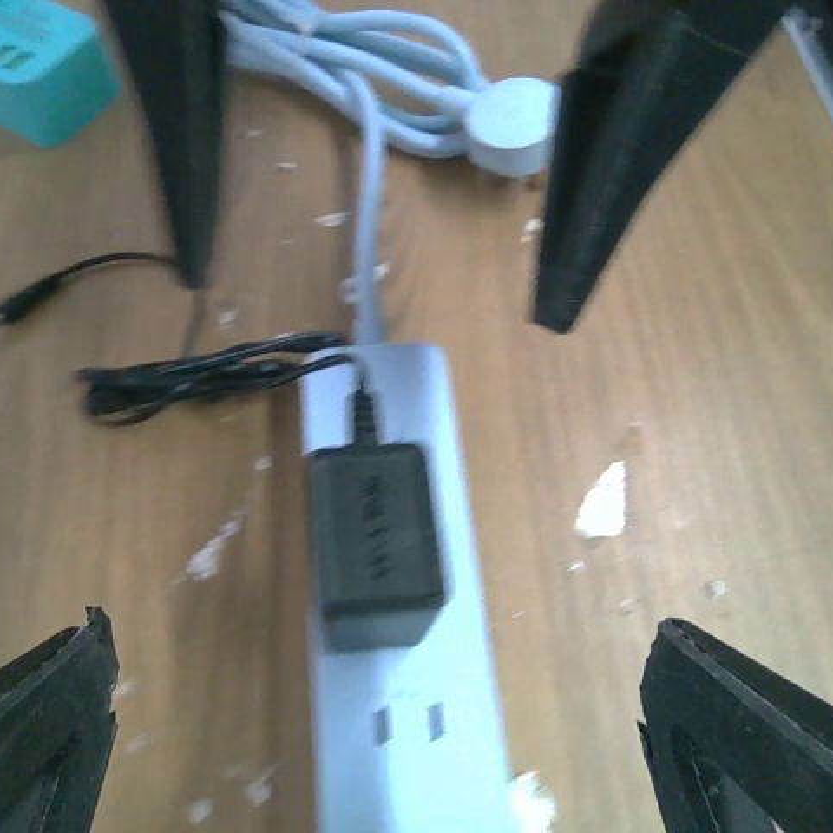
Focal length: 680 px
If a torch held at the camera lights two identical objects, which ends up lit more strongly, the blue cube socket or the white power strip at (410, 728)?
the white power strip
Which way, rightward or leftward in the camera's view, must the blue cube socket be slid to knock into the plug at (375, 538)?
rightward
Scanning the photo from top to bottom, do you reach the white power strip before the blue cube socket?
no
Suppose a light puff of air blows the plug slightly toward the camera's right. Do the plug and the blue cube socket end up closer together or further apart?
further apart
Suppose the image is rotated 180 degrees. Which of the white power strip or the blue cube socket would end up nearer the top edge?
the white power strip
